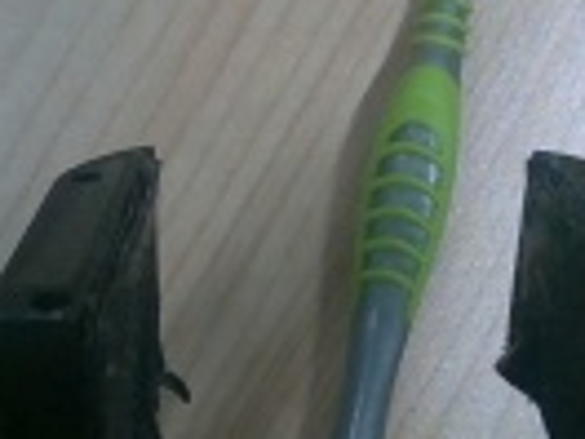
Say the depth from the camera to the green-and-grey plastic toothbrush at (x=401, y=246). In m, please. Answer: ~0.15 metres
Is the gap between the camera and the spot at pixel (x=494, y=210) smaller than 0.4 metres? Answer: Yes
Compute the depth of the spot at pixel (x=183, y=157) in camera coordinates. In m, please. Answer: ~0.15 metres
